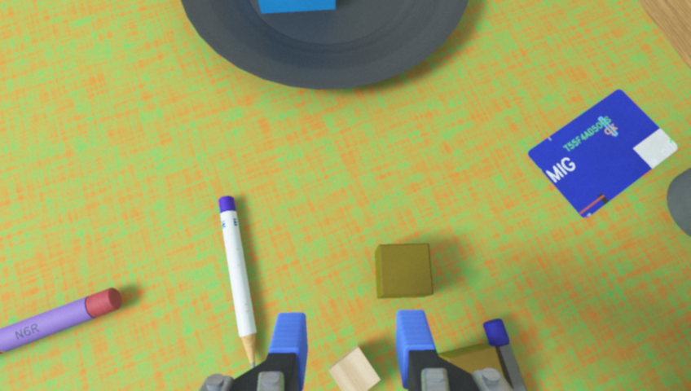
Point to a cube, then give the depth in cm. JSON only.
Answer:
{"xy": [403, 270], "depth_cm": 20.8}

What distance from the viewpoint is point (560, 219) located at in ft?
0.808

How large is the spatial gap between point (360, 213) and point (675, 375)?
0.196 m

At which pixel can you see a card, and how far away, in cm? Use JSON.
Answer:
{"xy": [601, 152], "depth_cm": 25.9}

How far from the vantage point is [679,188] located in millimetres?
241

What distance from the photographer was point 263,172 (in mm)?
252

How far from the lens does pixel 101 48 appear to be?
10.88 inches

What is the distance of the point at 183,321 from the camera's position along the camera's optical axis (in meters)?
0.225

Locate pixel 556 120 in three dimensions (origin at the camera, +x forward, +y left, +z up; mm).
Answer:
(266, -141, 50)

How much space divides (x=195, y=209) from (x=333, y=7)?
16.9 centimetres

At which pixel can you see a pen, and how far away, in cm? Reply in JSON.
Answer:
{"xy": [238, 275], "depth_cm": 22.4}

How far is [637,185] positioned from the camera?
0.833 feet

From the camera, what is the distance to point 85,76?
0.885 feet

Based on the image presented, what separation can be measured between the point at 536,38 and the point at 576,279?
16.9 cm

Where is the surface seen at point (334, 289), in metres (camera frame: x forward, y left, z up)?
(0.231, 0.006, -0.054)

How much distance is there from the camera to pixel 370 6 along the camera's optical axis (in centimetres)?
28.6

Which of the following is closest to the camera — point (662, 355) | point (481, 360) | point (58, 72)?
point (481, 360)

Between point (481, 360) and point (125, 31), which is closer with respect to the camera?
point (481, 360)

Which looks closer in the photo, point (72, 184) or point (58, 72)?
point (72, 184)

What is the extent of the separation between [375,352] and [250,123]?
6.32 inches
